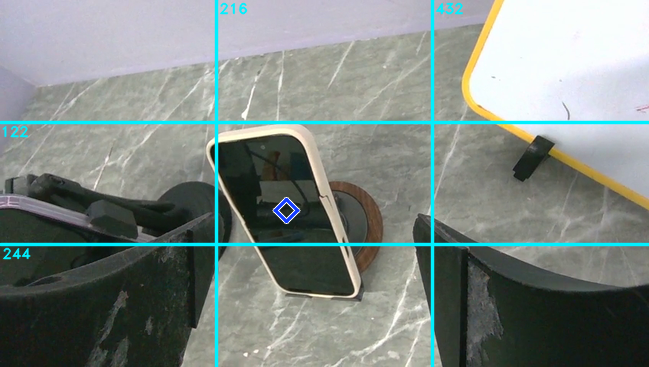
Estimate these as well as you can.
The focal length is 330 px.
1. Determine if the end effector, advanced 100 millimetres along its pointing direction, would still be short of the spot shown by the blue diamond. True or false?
false
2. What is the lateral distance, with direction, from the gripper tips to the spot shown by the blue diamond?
25 millimetres left
